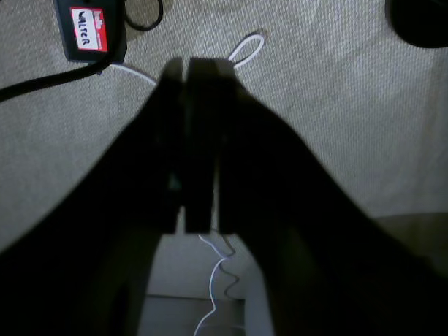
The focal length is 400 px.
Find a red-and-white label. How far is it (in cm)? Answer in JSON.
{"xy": [86, 17], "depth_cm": 50.5}
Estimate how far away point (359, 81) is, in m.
0.622
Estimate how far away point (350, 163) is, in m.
0.757
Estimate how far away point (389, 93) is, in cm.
63.8
